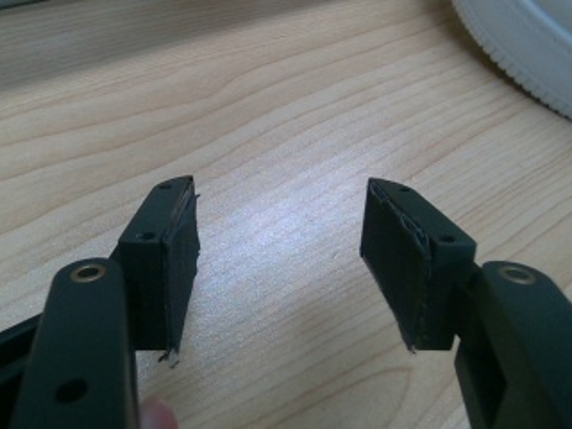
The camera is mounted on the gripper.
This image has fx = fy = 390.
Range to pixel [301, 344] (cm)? approximately 11.8 cm
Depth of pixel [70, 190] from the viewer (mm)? approximately 123 mm
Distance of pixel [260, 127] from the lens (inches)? approximately 6.1 in
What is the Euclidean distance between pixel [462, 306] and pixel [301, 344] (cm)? approximately 5.4 cm
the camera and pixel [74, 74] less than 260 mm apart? yep
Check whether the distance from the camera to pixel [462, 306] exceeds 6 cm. yep
